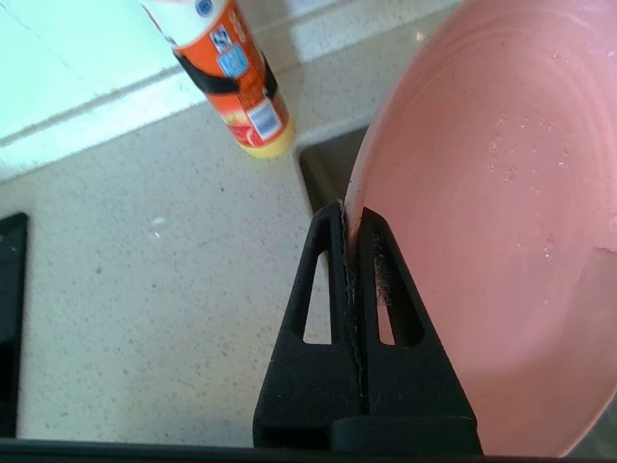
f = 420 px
<question>How much further away from here is the surface at (179, 151) than the surface at (538, 279), in mm? No need to be exact.</question>
<answer>215</answer>
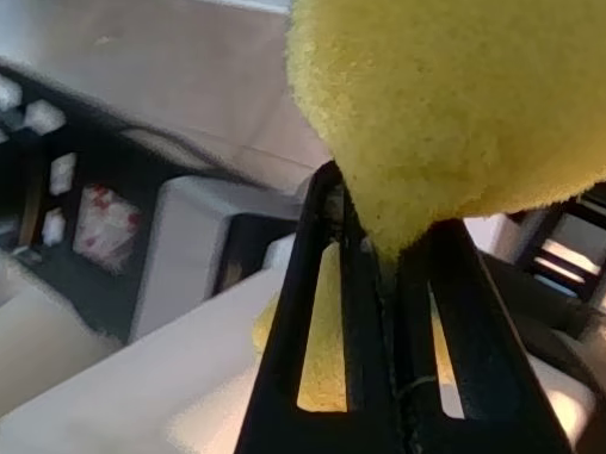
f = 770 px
<question>How much further away from here is the surface at (41, 103) than the surface at (91, 400), in mm? No need to be exact.</question>
<answer>267</answer>
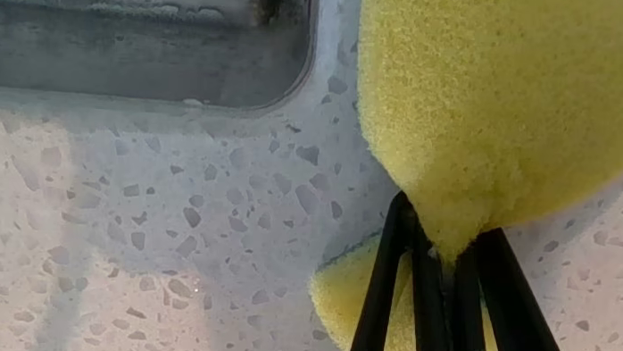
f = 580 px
<question>How much further away from here is the surface at (566, 326) than the surface at (388, 149), in mm? No need to be exact.</question>
<answer>25</answer>
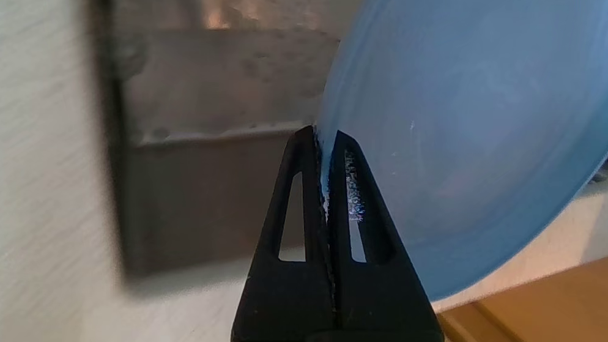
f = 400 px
<question>How much further away from here is the surface at (339, 16) than the surface at (68, 282), in mm? No need to be exact.</question>
<answer>223</answer>
